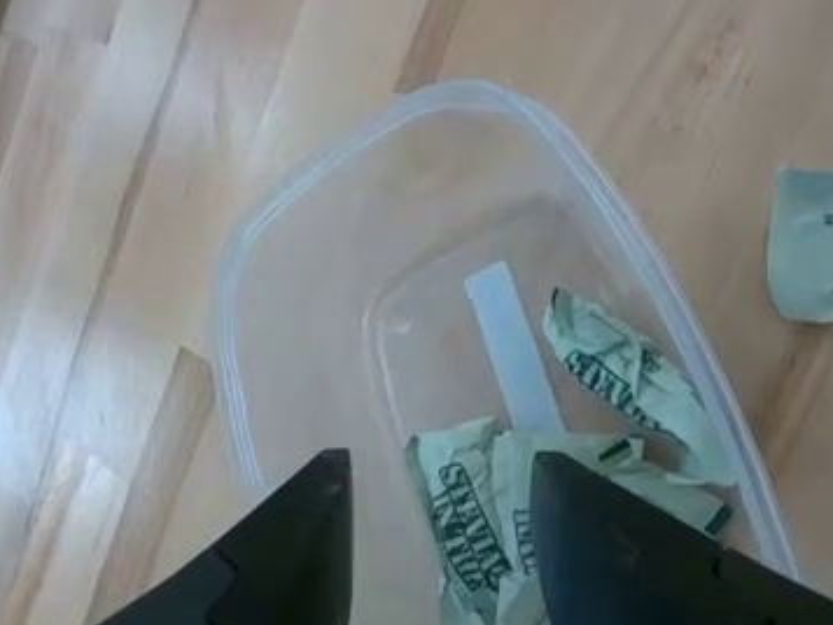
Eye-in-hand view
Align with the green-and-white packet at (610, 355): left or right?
right

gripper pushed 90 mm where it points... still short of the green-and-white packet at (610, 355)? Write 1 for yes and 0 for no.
0

